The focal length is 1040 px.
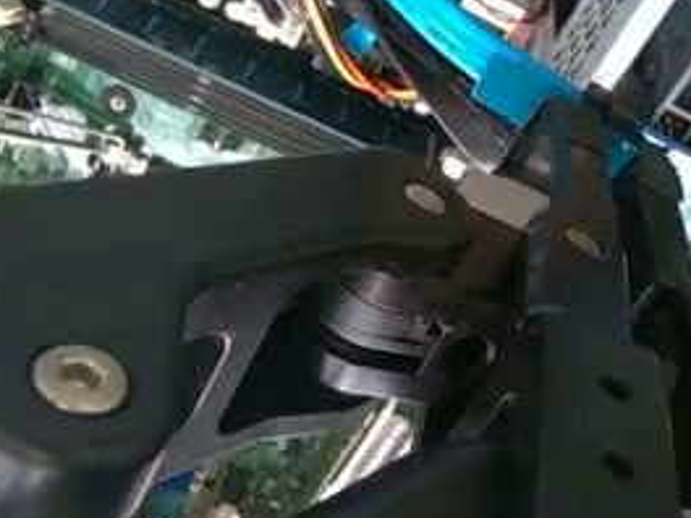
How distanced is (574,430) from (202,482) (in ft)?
1.300

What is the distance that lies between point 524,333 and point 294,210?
0.081 ft

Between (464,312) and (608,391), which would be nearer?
(608,391)

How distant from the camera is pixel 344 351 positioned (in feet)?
0.356

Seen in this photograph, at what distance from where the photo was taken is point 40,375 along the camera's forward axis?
0.241 feet

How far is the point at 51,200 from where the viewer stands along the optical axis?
0.293 feet

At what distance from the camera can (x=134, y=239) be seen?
8.9 cm

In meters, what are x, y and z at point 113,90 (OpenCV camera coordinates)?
(-0.076, -0.057, 0.363)

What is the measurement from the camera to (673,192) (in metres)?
0.143

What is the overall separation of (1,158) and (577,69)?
0.790ft

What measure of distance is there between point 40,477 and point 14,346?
0.010 meters

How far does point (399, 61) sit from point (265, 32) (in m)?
0.061

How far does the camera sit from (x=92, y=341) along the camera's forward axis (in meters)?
0.078

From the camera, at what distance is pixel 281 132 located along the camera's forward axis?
34.7 centimetres

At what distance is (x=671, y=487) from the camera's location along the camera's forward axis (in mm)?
80

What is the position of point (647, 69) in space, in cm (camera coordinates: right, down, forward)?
(5.9, -3.7, 19.7)

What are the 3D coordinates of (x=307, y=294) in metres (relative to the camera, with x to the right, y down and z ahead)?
(-0.003, 0.004, 0.106)

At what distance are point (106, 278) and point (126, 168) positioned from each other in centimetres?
30.3

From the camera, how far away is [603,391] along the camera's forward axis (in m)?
0.090
